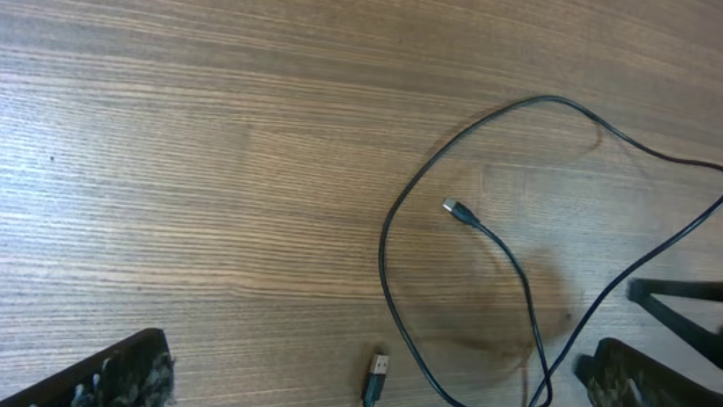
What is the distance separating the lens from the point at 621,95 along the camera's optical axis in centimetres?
35.8

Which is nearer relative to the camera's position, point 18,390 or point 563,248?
point 18,390

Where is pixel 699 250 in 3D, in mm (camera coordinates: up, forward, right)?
(-43, 384, 311)

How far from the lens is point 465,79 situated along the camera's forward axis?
0.312 metres

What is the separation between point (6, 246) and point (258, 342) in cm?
13.7

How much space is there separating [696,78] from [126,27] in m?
0.464

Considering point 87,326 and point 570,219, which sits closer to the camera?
point 87,326

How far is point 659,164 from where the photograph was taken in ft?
1.217

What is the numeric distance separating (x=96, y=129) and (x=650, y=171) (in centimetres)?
41.3

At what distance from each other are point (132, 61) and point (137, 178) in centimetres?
6.5

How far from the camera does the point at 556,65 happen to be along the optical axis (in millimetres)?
337

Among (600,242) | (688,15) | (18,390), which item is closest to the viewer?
(18,390)

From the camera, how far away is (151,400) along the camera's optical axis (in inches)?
3.58

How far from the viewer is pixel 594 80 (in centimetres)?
34.9

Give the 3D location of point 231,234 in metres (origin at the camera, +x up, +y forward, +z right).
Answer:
(-0.018, 0.262, -0.076)

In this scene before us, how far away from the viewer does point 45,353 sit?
233mm

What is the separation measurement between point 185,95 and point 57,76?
62 millimetres

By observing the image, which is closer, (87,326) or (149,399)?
(149,399)

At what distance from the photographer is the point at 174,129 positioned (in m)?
0.253

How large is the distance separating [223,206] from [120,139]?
0.065 m

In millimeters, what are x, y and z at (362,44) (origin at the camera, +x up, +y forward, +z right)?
(105, 289, 1)

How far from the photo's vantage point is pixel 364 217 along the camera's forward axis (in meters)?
0.287

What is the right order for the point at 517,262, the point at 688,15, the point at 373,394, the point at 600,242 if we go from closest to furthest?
the point at 373,394 → the point at 517,262 → the point at 600,242 → the point at 688,15
